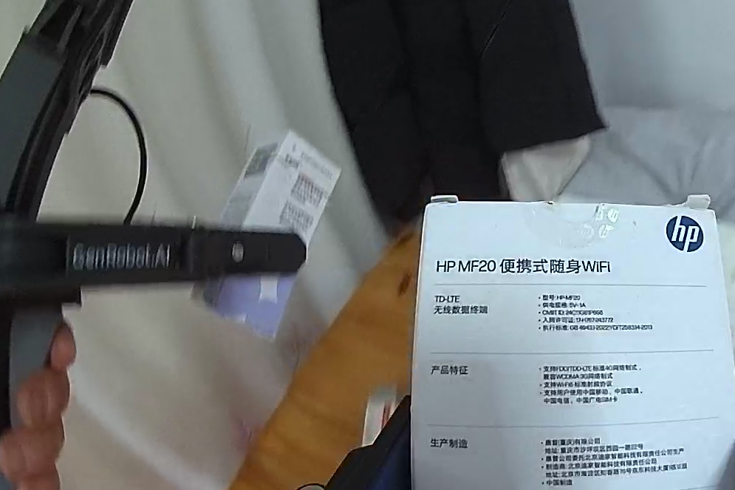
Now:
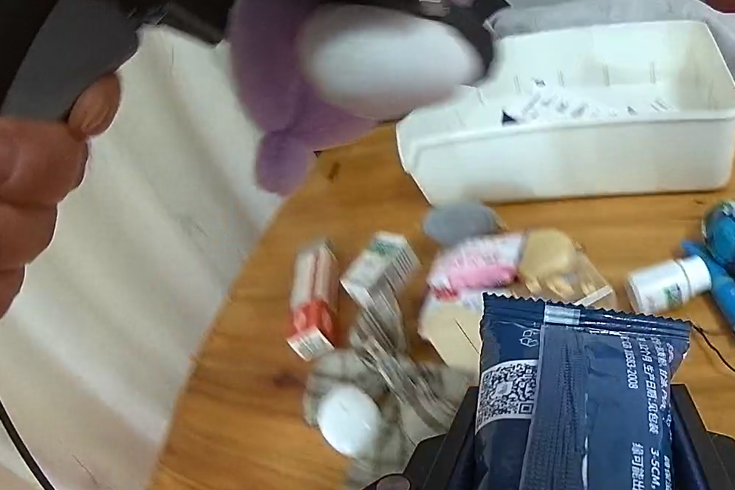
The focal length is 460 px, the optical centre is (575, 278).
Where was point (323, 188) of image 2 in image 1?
[391, 301]
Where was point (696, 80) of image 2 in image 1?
out of view
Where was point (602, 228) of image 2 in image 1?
hidden
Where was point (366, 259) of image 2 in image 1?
hidden
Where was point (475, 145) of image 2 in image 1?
hidden
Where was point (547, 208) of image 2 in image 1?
hidden
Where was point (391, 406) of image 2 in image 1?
out of view
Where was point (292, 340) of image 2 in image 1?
out of view
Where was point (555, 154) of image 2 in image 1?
hidden
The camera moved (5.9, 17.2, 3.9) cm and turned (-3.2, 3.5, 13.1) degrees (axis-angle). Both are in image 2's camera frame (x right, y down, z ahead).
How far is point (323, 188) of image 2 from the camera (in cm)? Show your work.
In image 1: (391, 301)
Lens distortion: too large to triangulate
Estimated depth ≈ 52.1 cm
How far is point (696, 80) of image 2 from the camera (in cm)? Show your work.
In image 1: out of view, so can't triangulate
Estimated depth ≈ 49.1 cm
